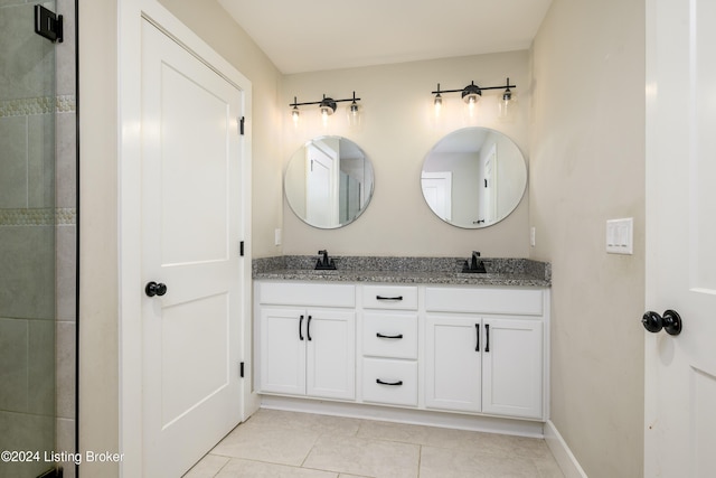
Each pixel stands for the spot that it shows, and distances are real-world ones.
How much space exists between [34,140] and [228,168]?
0.95 m

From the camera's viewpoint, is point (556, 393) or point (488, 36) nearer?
point (556, 393)

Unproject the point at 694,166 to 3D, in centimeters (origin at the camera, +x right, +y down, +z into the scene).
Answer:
(83, -18, 85)

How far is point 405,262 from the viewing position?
2.62 m

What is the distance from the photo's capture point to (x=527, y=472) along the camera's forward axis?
1.69 m

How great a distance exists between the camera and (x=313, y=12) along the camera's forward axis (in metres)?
2.08

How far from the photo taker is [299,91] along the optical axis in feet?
9.25

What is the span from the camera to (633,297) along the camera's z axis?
1.13 metres

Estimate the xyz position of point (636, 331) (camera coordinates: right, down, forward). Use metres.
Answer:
(0.90, 0.30, 1.12)

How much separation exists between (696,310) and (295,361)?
6.49ft

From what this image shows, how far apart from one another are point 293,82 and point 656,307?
8.99ft

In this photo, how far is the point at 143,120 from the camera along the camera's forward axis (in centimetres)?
143

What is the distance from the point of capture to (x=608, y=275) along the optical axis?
1.30 metres

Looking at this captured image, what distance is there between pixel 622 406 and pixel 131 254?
1.89 m

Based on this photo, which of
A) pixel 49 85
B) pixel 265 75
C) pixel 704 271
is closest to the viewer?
pixel 704 271

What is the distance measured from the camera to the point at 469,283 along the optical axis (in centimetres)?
206

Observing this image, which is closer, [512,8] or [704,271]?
[704,271]

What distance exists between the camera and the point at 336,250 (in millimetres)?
2762

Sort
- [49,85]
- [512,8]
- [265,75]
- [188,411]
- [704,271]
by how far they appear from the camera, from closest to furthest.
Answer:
[704,271], [49,85], [188,411], [512,8], [265,75]

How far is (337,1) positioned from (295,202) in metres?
1.41

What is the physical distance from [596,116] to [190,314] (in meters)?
2.04

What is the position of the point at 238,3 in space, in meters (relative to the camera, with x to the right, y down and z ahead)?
(-0.69, -1.36, 1.98)

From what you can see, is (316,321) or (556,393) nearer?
(556,393)
